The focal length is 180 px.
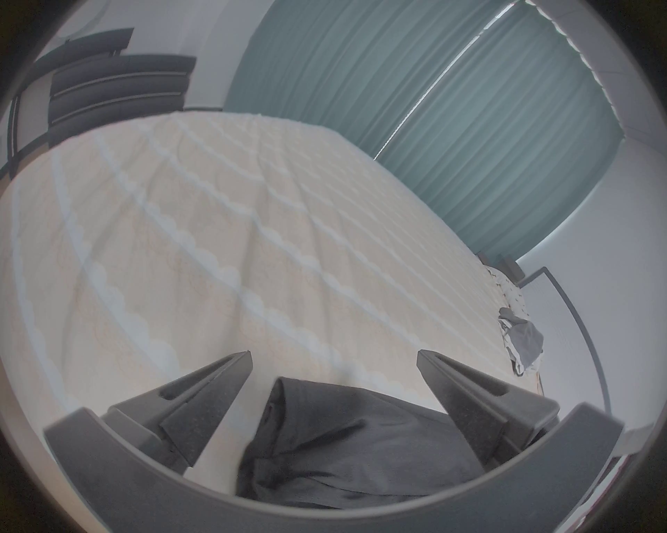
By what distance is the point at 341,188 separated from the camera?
390mm

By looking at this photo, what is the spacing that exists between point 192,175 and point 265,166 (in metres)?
0.133

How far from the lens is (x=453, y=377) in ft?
0.200

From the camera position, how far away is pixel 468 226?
136.0cm

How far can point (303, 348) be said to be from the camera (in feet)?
0.461

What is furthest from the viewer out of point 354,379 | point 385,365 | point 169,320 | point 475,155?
point 475,155

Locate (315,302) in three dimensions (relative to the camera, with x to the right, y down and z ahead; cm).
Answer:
(-1.7, 3.5, 17.4)

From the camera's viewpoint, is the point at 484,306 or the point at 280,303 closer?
the point at 280,303

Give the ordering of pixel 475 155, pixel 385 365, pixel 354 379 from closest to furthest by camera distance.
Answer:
pixel 354 379, pixel 385 365, pixel 475 155

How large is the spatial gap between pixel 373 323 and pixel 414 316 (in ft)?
0.303

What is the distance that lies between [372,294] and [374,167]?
820 millimetres

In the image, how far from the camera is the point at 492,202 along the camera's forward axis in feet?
3.809

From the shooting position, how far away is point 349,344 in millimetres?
167

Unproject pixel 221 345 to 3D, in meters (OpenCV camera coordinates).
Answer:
(-0.077, 0.054, 0.107)

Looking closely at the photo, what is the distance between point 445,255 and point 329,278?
1.758 ft

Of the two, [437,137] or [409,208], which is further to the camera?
[437,137]

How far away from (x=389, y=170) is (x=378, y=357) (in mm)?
1514

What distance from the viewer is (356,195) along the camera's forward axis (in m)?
0.414

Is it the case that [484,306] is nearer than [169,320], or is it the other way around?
[169,320]

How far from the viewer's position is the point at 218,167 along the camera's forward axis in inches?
8.54

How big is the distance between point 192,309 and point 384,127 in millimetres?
1595

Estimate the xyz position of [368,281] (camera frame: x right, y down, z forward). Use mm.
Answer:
(48, 20, 240)

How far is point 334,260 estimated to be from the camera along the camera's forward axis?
8.92 inches
